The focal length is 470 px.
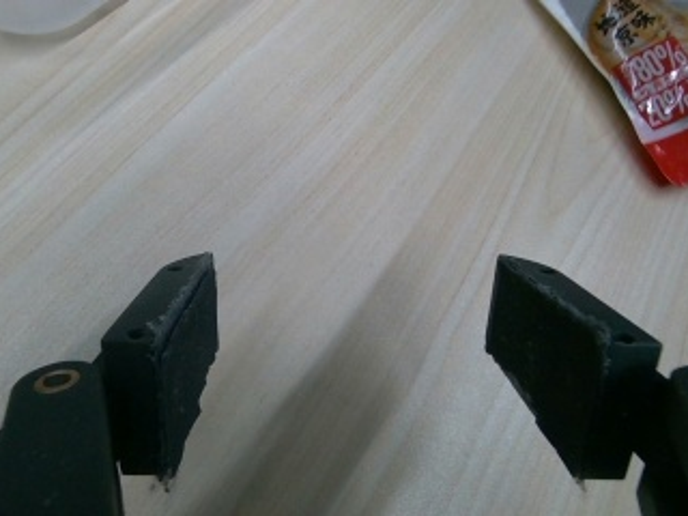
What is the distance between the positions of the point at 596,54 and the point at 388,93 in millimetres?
89

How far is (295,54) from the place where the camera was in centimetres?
16.5

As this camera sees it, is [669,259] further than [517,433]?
Yes

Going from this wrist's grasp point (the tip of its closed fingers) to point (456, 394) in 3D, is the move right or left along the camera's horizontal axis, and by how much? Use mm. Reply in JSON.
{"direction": "right", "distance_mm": 30}

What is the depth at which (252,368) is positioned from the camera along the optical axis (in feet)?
0.409

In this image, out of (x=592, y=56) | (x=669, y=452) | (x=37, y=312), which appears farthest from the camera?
(x=592, y=56)

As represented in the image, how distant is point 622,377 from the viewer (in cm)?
6.9

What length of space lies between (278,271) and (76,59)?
0.317 ft

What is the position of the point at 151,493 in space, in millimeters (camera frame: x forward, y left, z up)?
(108, 46, -56)

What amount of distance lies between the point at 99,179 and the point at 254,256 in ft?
0.168

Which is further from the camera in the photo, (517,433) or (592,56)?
(592,56)

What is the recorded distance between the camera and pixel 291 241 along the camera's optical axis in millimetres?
140

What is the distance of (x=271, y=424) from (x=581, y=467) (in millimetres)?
73

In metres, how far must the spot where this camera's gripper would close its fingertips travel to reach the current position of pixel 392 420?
0.041

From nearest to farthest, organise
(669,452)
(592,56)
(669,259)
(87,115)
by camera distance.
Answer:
1. (669,452)
2. (87,115)
3. (669,259)
4. (592,56)

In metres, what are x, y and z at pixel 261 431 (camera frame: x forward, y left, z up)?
(0.120, 0.022, -0.045)

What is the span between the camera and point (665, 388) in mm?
68

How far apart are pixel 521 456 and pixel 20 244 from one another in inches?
5.91

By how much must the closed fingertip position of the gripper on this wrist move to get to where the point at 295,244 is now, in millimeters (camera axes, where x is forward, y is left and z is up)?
(26, 17, 12)

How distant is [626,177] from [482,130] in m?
0.057

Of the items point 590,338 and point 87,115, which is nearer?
point 590,338

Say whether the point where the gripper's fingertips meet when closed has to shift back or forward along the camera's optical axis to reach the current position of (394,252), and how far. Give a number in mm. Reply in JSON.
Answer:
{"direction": "forward", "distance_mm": 32}

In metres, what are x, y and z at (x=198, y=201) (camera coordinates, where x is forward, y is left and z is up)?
(0.138, 0.044, 0.017)

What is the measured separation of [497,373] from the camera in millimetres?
140

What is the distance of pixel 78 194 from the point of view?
130 millimetres

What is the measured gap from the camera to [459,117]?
171 mm

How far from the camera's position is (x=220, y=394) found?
120 mm
